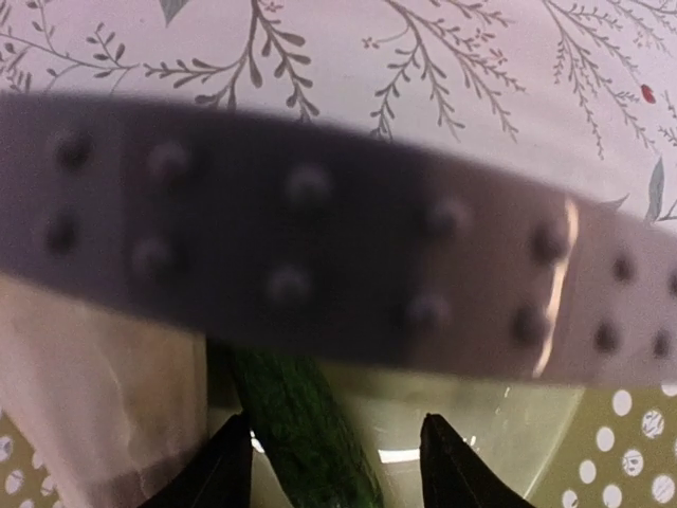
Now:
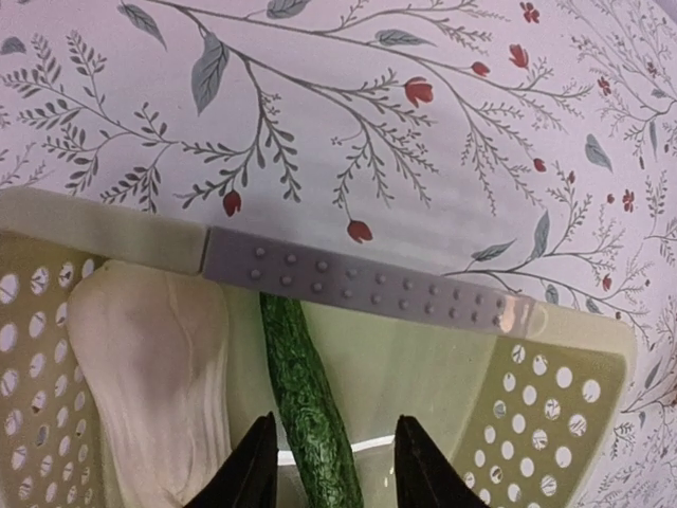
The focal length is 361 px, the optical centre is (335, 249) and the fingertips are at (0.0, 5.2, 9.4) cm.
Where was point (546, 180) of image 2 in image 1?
[657, 115]
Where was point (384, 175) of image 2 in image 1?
[447, 92]
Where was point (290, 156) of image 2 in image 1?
[300, 66]
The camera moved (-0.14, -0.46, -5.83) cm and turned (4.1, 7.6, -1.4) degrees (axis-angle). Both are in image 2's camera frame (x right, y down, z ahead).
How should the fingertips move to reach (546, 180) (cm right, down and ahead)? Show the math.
Match in image 1: (657, 115)
Lens distortion: too large to triangulate
Depth ≈ 17.6 cm
Right of the camera ≈ 11.8 cm
Down from the camera ≈ -3.8 cm
From the fingertips = (right, down, depth) − fingertips = (11.8, -3.8, 17.6) − (0.0, 5.2, 9.4) = (11.8, -9.0, 8.2) cm
If I closed now, would that point be between the fingertips? no
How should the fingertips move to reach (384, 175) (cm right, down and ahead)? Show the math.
Match in image 1: (447, 92)
Lens distortion: too large to triangulate
Depth ≈ 16.0 cm
Right of the camera = (x − centre x) × depth / focal length = (384 − 335) × 16.0 / 361 = 2.2 cm
Down from the camera = (y − centre y) × depth / focal length = (175 − 249) × 16.0 / 361 = -3.3 cm
From the fingertips = (right, down, depth) − fingertips = (2.2, -3.3, 16.0) − (0.0, 5.2, 9.4) = (2.2, -8.5, 6.6) cm
If I closed now, would that point be between the fingertips? no
